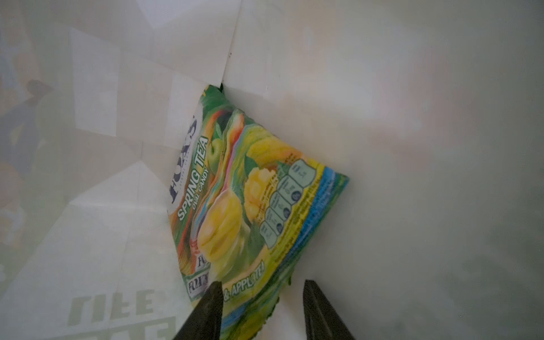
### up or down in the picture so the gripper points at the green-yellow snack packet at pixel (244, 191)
up

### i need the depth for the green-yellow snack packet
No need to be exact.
4 inches

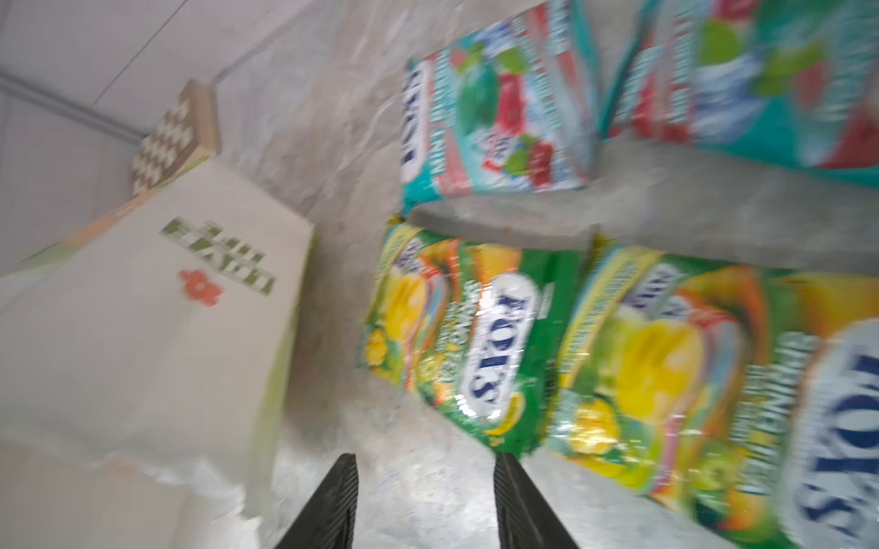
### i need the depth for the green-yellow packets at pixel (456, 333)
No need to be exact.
9 inches

